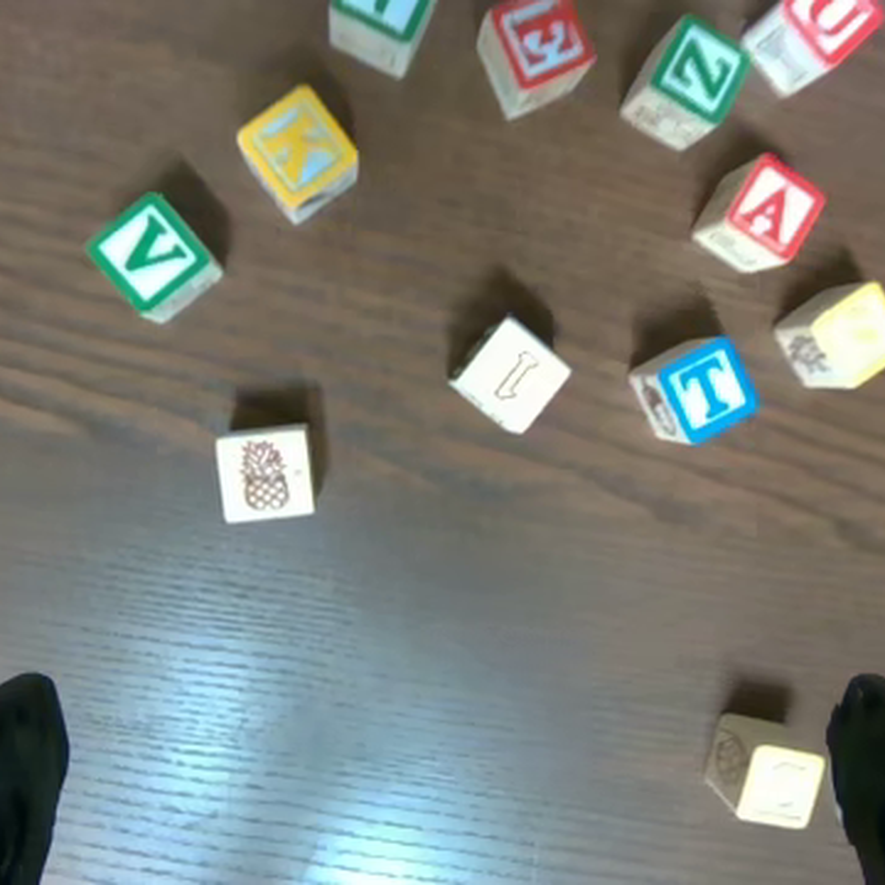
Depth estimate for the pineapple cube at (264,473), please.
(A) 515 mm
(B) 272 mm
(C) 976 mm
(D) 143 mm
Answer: B
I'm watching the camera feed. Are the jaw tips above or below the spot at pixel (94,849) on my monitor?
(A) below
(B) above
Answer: B
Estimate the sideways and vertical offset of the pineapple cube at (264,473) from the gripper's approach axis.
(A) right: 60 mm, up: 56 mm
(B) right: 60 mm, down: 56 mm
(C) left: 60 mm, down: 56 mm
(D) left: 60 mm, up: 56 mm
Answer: C
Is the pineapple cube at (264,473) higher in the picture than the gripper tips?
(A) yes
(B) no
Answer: A
